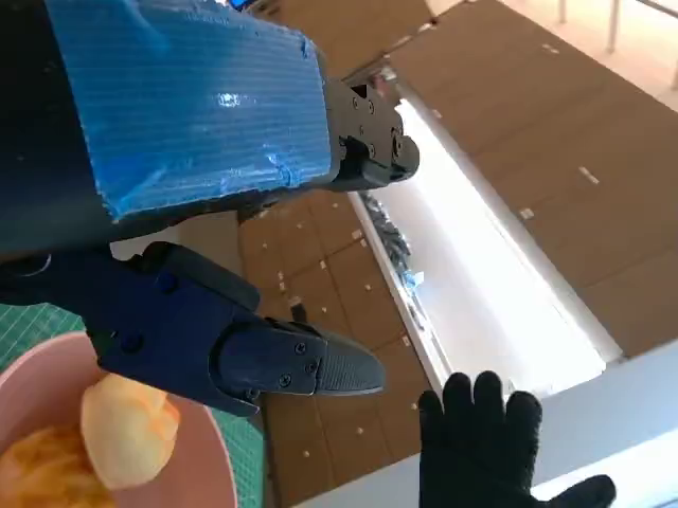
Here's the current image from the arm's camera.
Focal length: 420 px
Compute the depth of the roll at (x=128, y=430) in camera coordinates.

0.26m.

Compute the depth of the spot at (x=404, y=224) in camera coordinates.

2.50m.

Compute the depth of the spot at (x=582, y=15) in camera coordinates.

2.86m.

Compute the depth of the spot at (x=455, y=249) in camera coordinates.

2.28m.

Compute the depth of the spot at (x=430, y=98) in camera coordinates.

2.77m.

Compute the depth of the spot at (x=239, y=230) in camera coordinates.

2.57m.

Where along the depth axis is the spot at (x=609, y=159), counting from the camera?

2.02m.

